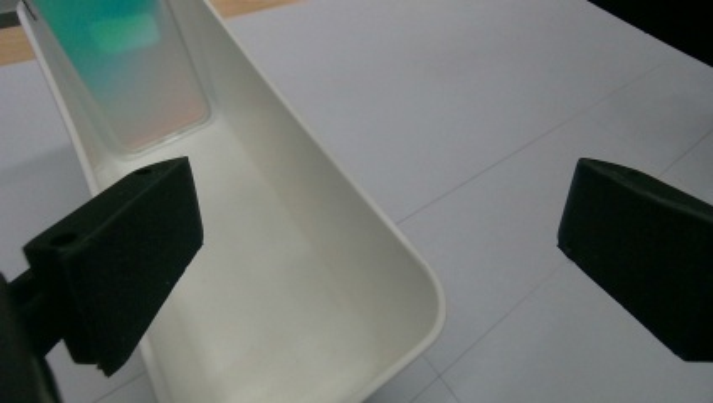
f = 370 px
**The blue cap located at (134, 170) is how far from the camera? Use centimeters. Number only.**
Can't see any blue cap

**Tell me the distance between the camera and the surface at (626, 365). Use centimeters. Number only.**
22.7

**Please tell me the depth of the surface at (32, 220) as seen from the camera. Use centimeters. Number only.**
22.8

